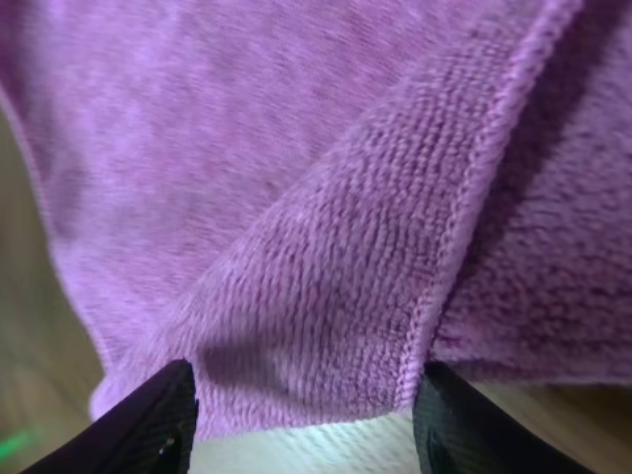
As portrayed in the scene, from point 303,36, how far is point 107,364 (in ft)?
0.469

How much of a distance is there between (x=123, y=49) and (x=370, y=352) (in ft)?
0.439

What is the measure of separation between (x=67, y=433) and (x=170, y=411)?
0.194m

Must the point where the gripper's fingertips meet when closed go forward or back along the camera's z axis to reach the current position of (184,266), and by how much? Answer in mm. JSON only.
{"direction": "forward", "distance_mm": 45}

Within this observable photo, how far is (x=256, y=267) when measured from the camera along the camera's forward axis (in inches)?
4.24

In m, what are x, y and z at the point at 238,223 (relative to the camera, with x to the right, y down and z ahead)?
(-0.023, -0.004, 0.128)

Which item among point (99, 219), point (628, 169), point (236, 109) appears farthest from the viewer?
point (99, 219)

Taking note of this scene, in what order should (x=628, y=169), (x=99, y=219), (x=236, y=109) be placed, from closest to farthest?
(x=628, y=169) < (x=236, y=109) < (x=99, y=219)

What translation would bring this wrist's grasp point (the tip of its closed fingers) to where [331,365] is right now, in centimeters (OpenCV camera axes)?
(0.8, -0.3, 0.9)

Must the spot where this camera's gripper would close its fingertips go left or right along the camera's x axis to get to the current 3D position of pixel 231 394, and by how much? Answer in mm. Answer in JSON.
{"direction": "left", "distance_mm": 20}

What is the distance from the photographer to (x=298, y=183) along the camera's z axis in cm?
11.5

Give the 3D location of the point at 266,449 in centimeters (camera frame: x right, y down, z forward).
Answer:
(-1.7, 7.3, 14.7)

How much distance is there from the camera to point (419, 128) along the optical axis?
0.090 metres

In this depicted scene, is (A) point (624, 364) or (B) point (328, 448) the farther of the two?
(B) point (328, 448)

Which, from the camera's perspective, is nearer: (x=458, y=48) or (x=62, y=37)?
(x=458, y=48)

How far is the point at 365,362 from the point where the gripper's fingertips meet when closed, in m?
0.018

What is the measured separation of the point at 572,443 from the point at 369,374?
0.154 feet

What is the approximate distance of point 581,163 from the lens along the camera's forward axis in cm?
8.5

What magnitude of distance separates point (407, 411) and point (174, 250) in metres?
0.088

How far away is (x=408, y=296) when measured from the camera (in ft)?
0.316

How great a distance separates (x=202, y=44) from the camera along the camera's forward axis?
0.129 m

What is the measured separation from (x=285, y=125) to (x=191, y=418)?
0.077m

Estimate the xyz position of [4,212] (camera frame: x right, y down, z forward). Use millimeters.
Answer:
(-172, -13, 228)

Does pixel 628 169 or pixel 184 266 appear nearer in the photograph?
pixel 628 169

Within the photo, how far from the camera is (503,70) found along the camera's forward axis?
0.085 metres

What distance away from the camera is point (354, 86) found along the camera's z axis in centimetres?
10.6

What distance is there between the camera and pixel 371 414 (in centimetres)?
10.6
